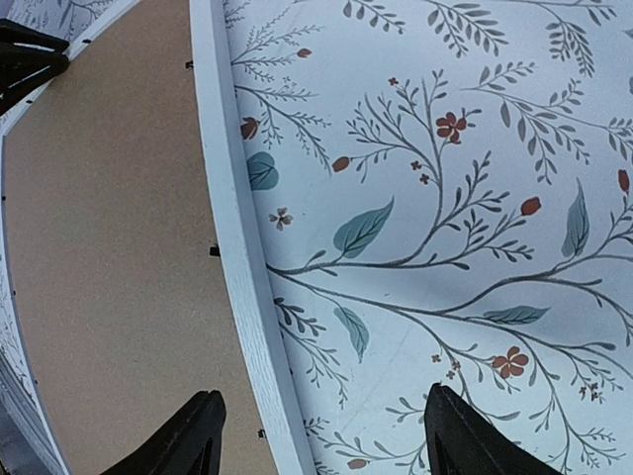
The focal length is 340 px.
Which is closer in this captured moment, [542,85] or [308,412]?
[542,85]

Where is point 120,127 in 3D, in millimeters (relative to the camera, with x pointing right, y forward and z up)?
(-134, 193, 73)

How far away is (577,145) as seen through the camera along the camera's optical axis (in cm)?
11.2

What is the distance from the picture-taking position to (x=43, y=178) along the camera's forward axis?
227 mm

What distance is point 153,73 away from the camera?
18.2cm

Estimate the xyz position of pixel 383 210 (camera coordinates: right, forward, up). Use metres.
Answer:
(0.028, 0.142, 0.011)

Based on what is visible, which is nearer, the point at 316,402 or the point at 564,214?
the point at 564,214

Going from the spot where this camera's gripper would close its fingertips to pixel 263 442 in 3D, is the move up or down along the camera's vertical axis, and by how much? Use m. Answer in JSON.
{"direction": "down", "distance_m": 0.059}

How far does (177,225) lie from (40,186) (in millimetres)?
185

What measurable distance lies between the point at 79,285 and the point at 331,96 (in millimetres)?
220

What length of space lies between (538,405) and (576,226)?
83 millimetres

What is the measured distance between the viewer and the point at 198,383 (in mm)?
168

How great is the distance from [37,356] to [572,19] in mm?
485

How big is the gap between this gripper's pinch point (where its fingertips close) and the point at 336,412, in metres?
0.069

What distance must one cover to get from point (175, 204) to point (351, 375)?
12.8 cm

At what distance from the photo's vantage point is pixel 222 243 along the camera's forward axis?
156 mm

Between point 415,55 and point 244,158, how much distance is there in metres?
0.096

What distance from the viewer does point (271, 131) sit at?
0.158 metres

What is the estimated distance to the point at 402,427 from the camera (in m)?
0.142

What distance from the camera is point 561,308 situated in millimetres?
117

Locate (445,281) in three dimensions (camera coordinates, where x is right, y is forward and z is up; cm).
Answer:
(5.3, 13.4, -1.9)

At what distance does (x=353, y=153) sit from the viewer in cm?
14.5

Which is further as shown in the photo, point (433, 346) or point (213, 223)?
point (213, 223)

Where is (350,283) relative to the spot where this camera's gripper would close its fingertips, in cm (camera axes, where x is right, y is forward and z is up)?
(1.3, 5.5, 3.1)

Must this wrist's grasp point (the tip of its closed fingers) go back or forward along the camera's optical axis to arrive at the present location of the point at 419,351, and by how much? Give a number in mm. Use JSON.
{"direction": "forward", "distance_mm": 45}
